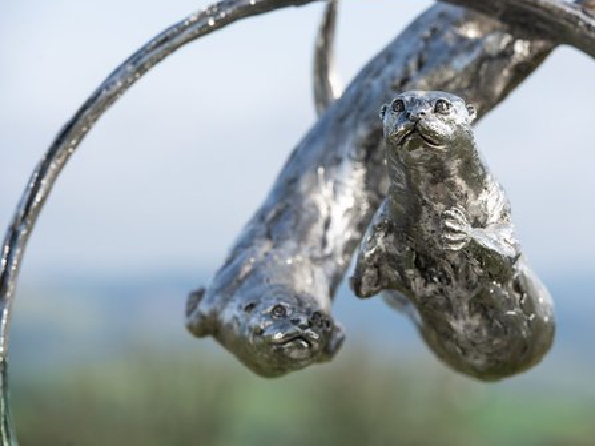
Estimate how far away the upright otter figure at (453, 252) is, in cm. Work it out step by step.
Edges: (387, 102), (499, 380)
Actual span ≈ 33.3 cm
Apparent span = √((499 − 387)² + (380 − 102)²) = 300 px
Focal length ≈ 3660 px
Distance = focal length × actual span ÷ apparent span = 3660 × 33.3 ÷ 300 = 406.3 cm
